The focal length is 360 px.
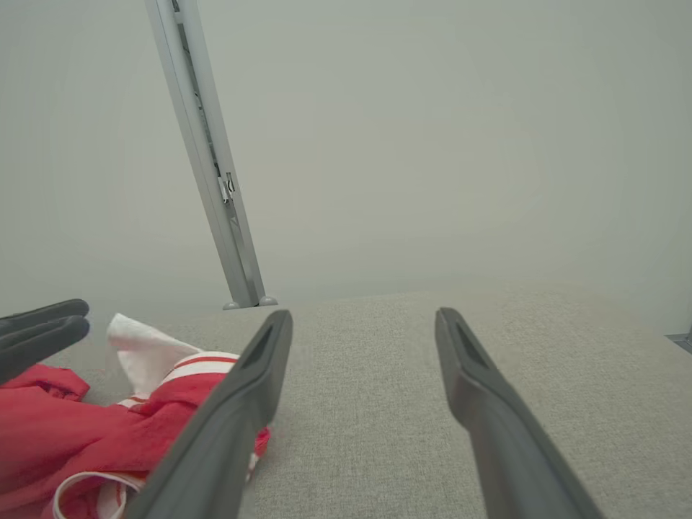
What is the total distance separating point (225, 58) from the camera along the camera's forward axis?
0.61m

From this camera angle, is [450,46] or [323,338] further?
[450,46]

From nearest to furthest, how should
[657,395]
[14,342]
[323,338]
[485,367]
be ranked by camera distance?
[485,367]
[14,342]
[657,395]
[323,338]

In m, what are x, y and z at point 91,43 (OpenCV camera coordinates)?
(-0.413, -0.350, 0.600)

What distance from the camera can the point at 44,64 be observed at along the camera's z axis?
0.61 meters

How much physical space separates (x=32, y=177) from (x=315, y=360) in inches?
27.26

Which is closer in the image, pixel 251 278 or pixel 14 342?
pixel 14 342

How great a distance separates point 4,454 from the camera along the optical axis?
0.18 meters

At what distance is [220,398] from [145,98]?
0.70 meters

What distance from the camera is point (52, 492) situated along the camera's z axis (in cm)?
18.3

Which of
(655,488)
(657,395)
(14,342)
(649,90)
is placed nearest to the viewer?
(14,342)

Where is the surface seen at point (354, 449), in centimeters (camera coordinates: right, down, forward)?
(0.5, 12.8, 23.0)

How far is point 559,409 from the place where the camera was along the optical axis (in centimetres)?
24.6

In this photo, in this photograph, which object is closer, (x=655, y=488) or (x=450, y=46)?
(x=655, y=488)

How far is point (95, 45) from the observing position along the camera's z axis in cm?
60.1

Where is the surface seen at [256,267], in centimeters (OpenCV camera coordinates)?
(-18.2, 1.6, 73.5)

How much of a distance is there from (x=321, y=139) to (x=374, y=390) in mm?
489

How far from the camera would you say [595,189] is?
0.65m

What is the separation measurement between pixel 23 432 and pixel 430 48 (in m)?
0.67

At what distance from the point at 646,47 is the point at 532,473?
2.576 feet

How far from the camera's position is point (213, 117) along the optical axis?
0.64m

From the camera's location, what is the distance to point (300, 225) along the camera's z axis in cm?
70.2

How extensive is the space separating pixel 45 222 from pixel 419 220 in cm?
72.4
